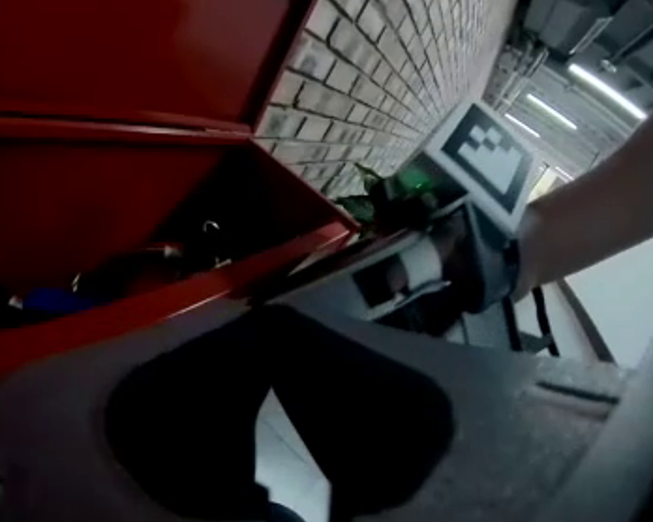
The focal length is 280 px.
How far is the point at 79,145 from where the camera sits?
0.156m

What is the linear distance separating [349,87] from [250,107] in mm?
317

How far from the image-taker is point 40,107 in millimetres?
115

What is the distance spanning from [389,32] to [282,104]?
0.325m

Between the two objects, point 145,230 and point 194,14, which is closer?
point 194,14

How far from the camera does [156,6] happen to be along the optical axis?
0.422ft

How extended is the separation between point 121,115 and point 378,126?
2.677ft

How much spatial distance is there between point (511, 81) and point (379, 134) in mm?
4963

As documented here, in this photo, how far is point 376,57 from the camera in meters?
0.501

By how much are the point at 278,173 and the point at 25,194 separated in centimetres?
23.9

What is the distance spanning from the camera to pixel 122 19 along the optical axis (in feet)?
0.388

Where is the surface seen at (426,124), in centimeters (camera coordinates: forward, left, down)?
(162.4, -66.0, -81.5)

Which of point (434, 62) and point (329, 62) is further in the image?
point (434, 62)

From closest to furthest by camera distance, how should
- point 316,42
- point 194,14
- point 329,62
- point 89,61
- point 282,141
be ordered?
point 89,61 < point 194,14 < point 316,42 < point 329,62 < point 282,141

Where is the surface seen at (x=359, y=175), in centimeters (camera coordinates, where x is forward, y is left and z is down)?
(108.2, -13.5, -32.8)

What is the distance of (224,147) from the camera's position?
28.8 cm

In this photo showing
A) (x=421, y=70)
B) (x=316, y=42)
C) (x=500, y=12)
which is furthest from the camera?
(x=500, y=12)

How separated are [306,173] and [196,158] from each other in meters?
0.409

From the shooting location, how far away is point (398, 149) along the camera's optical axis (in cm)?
137.7

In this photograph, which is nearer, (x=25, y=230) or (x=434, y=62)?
(x=25, y=230)

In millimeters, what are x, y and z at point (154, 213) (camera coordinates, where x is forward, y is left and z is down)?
(278, 191, -46)

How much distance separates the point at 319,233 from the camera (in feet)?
0.768

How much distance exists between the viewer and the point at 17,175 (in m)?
0.128
